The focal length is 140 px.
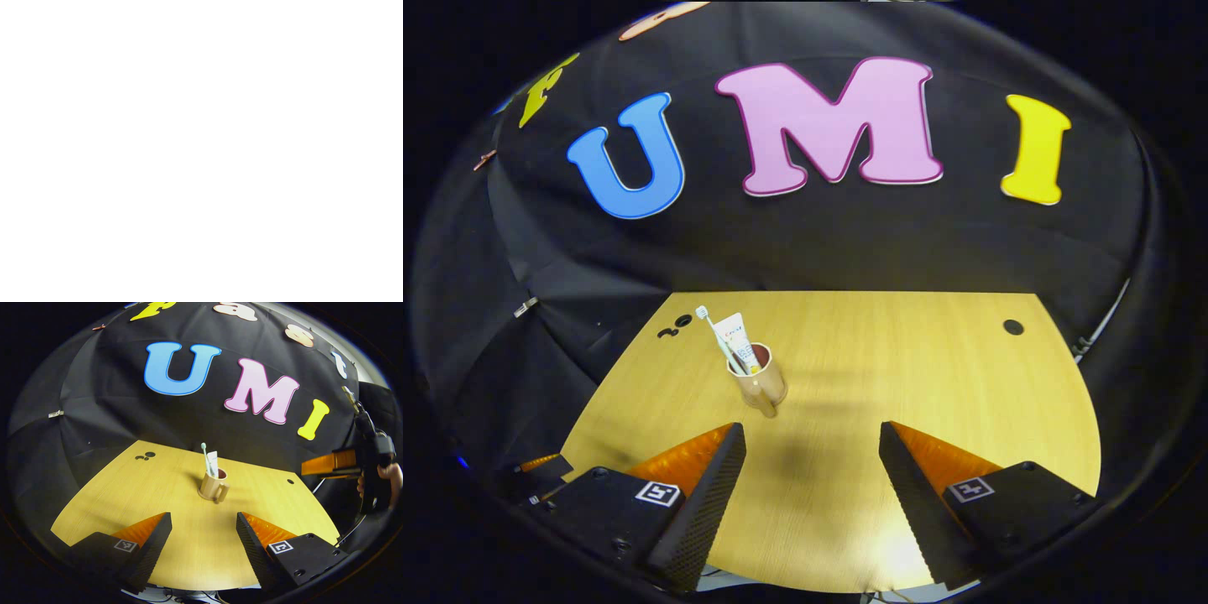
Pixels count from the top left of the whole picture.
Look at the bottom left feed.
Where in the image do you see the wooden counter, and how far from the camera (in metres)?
[147,487], 0.452 metres

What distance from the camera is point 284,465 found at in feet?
2.472

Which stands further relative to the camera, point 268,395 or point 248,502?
point 268,395

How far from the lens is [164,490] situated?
462 millimetres

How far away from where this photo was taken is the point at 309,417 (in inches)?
22.15

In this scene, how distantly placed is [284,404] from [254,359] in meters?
0.301

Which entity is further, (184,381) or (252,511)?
(184,381)

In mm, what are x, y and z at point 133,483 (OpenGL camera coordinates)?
(-256, -128, -448)

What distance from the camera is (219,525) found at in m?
0.361

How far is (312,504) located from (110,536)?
2.564 feet

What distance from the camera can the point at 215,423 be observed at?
65.5 centimetres

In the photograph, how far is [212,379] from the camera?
1.696 ft

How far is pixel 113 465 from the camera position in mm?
505

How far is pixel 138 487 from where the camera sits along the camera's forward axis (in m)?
0.439

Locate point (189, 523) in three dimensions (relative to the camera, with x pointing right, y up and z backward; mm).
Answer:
(-37, -239, -349)

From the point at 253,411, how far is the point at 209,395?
23.4 centimetres

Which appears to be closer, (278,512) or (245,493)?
(278,512)

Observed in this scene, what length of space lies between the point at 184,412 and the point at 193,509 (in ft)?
1.627
